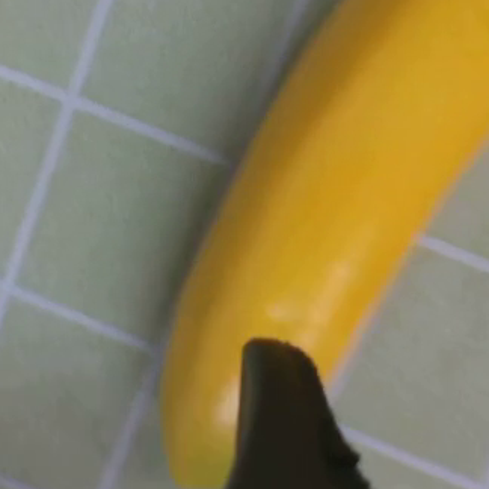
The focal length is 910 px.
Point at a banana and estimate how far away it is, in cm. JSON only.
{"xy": [480, 0], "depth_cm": 16.6}
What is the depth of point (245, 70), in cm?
22.5
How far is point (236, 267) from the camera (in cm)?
19.3
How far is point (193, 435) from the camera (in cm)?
20.4
